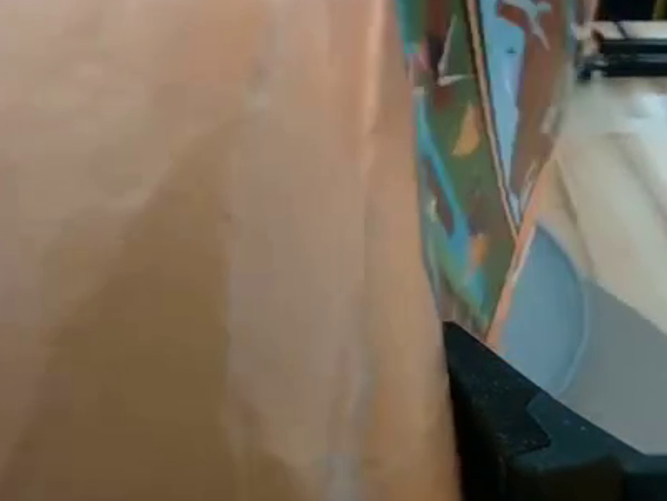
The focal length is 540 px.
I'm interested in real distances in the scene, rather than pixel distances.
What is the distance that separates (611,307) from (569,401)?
0.092 m

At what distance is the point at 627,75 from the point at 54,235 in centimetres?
72.9

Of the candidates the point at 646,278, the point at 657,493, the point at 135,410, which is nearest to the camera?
the point at 657,493

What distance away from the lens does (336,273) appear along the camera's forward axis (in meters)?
0.065

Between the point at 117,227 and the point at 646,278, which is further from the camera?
the point at 646,278

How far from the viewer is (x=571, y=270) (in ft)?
1.252

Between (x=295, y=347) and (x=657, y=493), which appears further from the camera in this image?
(x=295, y=347)

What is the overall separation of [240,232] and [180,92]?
0.017 metres

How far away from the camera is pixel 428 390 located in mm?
74

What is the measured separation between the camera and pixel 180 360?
56 millimetres

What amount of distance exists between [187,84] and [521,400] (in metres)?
0.056

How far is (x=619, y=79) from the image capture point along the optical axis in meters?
0.628

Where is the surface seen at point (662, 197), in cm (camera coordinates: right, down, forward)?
(29.7, -4.8, 45.9)

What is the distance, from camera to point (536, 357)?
1.110ft

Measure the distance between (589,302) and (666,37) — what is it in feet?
1.663

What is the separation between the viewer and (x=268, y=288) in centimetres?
6.0

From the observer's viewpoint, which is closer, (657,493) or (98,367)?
(657,493)

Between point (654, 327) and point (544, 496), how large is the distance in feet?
1.218

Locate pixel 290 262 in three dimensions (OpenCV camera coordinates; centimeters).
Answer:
(-0.5, 0.1, 6.2)

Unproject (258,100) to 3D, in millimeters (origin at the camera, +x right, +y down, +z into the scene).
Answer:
(-8, -17, 62)

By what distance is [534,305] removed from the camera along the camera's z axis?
0.373m

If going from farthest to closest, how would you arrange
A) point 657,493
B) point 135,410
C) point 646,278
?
point 646,278 > point 135,410 > point 657,493

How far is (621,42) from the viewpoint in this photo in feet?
2.176
